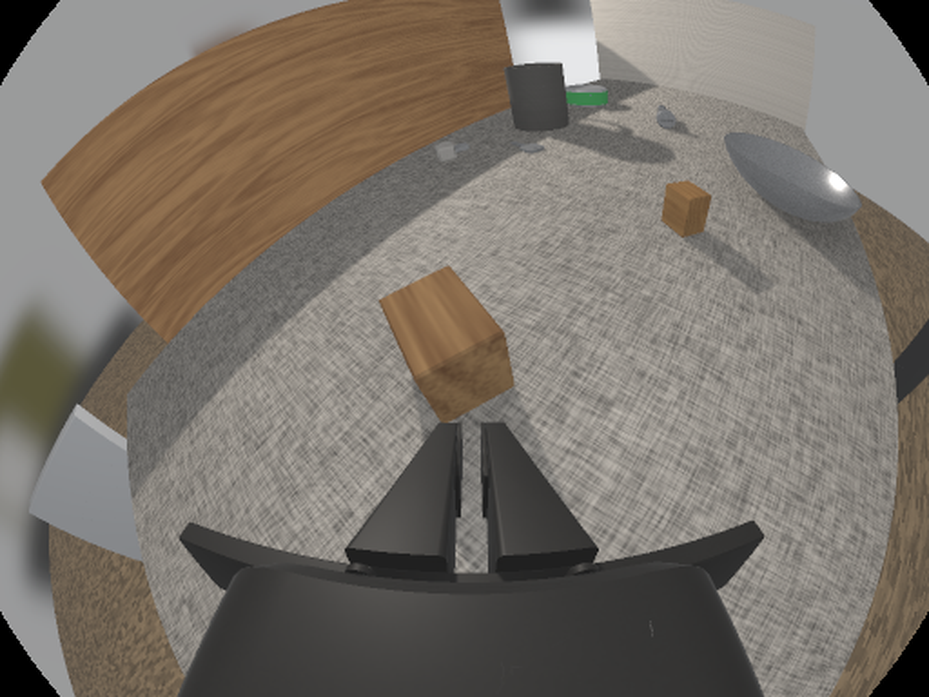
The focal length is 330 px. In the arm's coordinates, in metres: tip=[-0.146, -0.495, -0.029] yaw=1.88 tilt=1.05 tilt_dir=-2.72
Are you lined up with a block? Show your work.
Block: pixel (449, 343)
Going straight down, the gripper lands at: (492, 480)
Error right in the image ≈ -0.009 m
Error up in the image ≈ 0.043 m
Image right, in the arm's axes = (cos(yaw), sin(yaw)) = (cos(1.88), sin(1.88)) = (-0.304, 0.953)
Image up, in the arm's axes = (-sin(yaw), cos(yaw)) = (-0.953, -0.304)
Move = error right × image right + error up × image up = -0.009 × (-0.304, 0.953) + 0.043 × (-0.953, -0.304) = (-0.038, -0.022) m
New position = tip + move = (-0.146, -0.495) + (-0.038, -0.022) = (-0.184, -0.517) m
Length of the move = √((-0.038)² + (-0.022)²) = 0.044 m
Lined up (within 0.02 m)? 0.044 ≥ 0.02, so no
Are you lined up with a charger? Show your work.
Charger: pixel (449, 151)
Going straight down, the gripper lands at: (492, 480)
Error right in the image ≈ -0.030 m
Error up in the image ≈ 0.376 m
Image right, in the arm's axes = (cos(yaw), sin(yaw)) = (cos(1.88), sin(1.88)) = (-0.304, 0.953)
Image up, in the arm's axes = (-sin(yaw), cos(yaw)) = (-0.953, -0.304)
Move = error right × image right + error up × image up = -0.030 × (-0.304, 0.953) + 0.376 × (-0.953, -0.304) = (-0.349, -0.143) m
New position = tip + move = (-0.146, -0.495) + (-0.349, -0.143) = (-0.495, -0.638) m
Length of the move = √((-0.349)² + (-0.143)²) = 0.377 m
Lined up (within 0.02 m)? 0.377 ≥ 0.02, so no
